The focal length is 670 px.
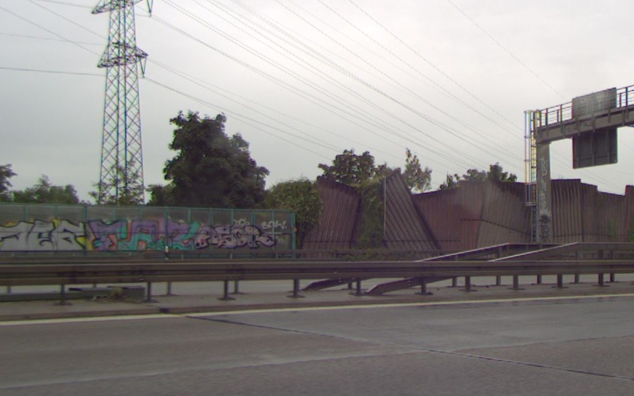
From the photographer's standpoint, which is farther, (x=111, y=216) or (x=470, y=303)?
(x=111, y=216)

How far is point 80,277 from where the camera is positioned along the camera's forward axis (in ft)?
36.7

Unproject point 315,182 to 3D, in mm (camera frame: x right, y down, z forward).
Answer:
(-26, -784, 36364)

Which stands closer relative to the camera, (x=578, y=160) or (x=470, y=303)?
(x=470, y=303)

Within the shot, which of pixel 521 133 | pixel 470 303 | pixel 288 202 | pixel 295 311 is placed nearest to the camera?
pixel 295 311

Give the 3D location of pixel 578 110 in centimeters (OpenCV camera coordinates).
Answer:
(1495, -481, 3678)

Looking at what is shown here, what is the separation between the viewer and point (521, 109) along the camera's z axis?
40399 mm

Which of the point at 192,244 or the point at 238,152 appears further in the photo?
the point at 238,152

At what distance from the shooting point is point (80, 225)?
30.6m

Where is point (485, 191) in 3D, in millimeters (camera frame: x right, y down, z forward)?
(10361, -406, 40098)

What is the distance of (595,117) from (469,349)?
3178 centimetres

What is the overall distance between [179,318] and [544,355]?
5263 mm

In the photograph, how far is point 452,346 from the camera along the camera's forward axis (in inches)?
307

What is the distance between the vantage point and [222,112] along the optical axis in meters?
38.2

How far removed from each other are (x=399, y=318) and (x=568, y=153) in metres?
32.7

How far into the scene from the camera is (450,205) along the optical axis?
3931 centimetres

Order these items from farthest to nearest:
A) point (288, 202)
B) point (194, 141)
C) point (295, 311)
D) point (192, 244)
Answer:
point (194, 141)
point (288, 202)
point (192, 244)
point (295, 311)

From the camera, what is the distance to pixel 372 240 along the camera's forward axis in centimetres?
3504

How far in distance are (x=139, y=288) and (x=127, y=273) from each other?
0.47 m

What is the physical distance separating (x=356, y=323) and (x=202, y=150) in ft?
94.4

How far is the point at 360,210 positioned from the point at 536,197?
12.0m

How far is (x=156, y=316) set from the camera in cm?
1001

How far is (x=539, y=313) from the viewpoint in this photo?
10.4 m
